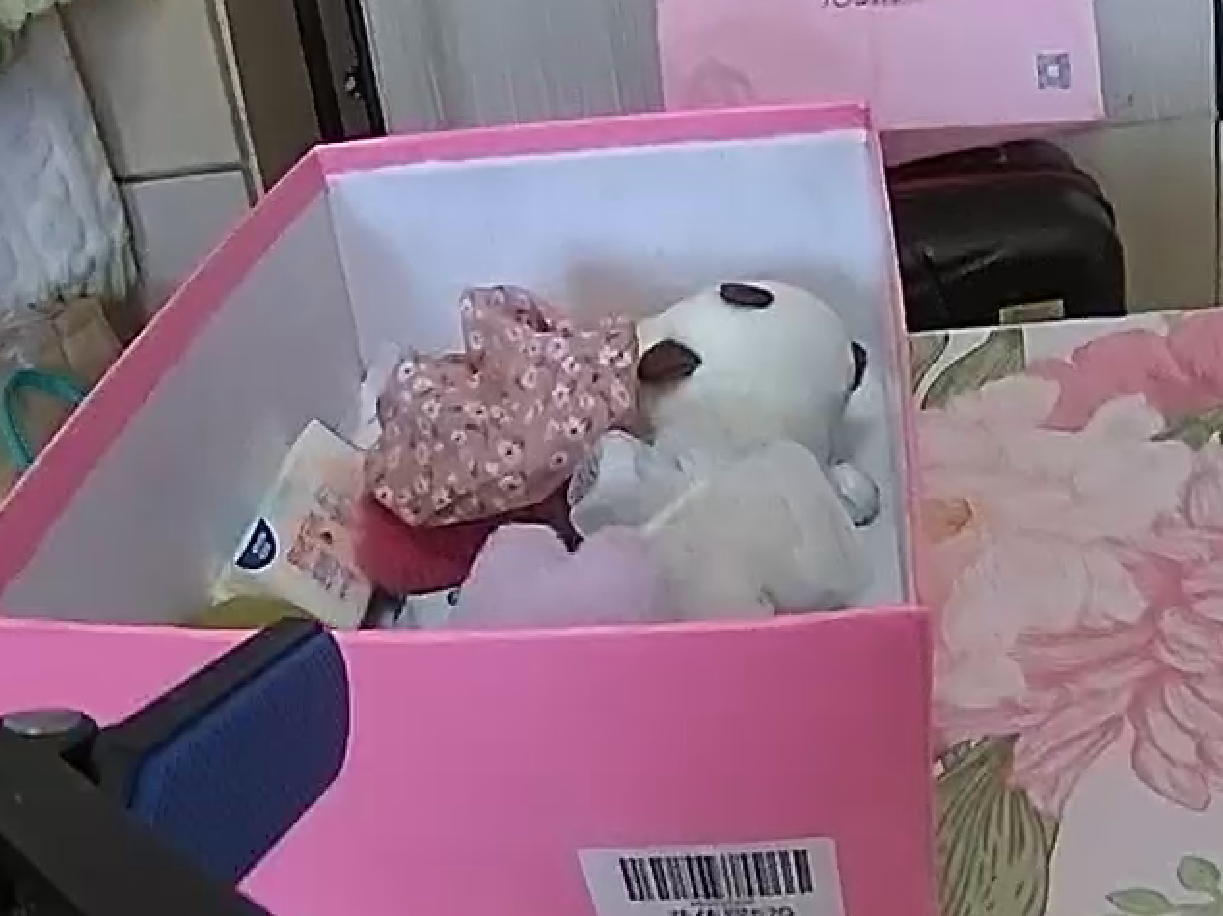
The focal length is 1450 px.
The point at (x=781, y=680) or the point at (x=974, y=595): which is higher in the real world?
point at (x=781, y=680)
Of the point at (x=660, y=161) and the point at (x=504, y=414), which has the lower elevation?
point at (x=504, y=414)
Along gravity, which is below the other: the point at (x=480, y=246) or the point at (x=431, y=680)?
point at (x=480, y=246)
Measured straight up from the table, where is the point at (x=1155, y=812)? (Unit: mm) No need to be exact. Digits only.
0
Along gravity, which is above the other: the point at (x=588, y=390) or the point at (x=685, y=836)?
point at (x=588, y=390)
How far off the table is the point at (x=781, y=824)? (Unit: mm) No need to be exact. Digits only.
62
